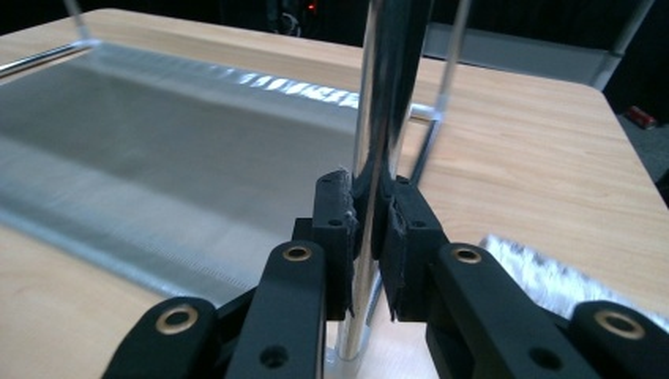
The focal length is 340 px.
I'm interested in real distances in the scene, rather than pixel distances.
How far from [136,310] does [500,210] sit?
24.4 centimetres

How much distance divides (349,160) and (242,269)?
0.13 metres

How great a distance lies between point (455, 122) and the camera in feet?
1.14

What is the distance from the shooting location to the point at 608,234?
0.24m

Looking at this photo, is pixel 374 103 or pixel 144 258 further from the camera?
pixel 144 258

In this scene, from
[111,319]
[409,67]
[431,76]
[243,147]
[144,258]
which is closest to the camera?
[409,67]

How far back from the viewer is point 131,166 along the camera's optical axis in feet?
0.90

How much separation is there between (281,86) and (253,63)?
78 millimetres

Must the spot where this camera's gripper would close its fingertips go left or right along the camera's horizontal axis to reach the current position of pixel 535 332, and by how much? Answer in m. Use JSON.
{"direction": "right", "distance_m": 0.021}

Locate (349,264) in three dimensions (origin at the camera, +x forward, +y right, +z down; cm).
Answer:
(8.0, 0.4, 1.7)

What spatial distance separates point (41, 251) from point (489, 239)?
26.0 cm

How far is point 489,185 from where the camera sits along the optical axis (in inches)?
10.78

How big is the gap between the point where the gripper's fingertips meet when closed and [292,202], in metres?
0.14

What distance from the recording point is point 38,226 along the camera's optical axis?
0.22m

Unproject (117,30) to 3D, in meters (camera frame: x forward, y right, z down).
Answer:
(0.533, -0.339, -0.248)

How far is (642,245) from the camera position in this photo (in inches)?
9.07

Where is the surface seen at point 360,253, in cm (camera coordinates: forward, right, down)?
(9.3, 0.7, 1.7)

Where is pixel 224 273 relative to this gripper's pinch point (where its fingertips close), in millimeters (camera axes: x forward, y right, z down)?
(90, -73, 44)

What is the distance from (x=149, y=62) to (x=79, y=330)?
0.37m

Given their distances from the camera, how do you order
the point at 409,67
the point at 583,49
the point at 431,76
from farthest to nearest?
the point at 583,49, the point at 431,76, the point at 409,67

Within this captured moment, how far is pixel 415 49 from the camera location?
0.07m

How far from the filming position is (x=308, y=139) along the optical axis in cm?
31.5

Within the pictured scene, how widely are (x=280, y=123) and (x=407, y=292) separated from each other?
0.28m

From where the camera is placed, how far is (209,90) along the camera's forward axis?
0.38 metres

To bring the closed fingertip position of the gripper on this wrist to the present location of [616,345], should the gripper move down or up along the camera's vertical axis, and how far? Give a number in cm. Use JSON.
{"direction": "down", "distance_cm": 1.7}

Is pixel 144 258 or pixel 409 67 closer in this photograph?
pixel 409 67

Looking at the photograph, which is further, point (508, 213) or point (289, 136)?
point (289, 136)
